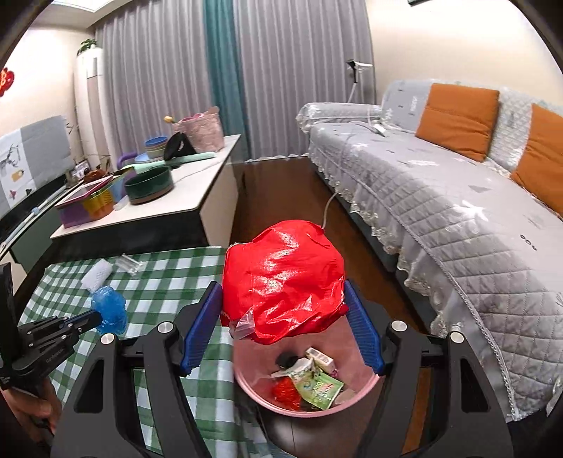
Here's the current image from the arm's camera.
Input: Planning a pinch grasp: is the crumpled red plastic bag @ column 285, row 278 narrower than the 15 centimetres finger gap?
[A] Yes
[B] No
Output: A
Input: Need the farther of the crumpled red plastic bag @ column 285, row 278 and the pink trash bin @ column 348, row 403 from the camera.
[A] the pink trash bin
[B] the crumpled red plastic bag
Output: A
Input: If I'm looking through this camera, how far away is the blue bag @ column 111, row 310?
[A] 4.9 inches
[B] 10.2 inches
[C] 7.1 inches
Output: C
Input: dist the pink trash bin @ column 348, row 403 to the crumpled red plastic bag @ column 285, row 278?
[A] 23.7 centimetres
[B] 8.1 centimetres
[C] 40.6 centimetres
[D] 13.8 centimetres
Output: A
